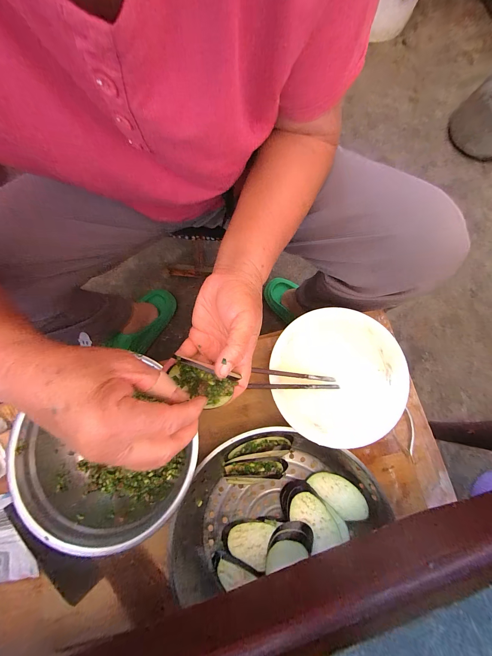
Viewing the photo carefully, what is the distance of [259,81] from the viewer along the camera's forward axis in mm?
191

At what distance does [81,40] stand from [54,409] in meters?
0.209

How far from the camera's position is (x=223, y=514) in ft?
1.245

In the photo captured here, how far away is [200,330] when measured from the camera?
282 millimetres

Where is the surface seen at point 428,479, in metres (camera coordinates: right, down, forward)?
(0.289, 0.240, 0.390)

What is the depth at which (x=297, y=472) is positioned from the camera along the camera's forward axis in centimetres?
38.8

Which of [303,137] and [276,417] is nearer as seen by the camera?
[303,137]

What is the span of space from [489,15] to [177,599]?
1.890 meters

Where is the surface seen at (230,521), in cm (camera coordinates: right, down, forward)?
(-2.3, 29.5, 37.6)

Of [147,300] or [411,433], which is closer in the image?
[411,433]

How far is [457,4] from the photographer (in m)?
0.952

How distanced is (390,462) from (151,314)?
590 millimetres

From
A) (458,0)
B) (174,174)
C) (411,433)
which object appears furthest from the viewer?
(458,0)

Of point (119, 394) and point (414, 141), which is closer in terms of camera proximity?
point (119, 394)

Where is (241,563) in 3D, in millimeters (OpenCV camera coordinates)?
(-6, 336, 352)

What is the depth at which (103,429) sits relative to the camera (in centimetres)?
15.6

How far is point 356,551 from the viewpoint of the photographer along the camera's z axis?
244 mm

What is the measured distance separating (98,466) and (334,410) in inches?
14.42

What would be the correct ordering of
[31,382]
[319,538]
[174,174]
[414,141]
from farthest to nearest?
[414,141]
[319,538]
[174,174]
[31,382]

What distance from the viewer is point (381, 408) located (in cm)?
34.7

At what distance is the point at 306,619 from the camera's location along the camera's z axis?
0.208 metres

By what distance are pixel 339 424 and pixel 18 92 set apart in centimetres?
44.5

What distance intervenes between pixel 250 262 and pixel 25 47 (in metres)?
0.200
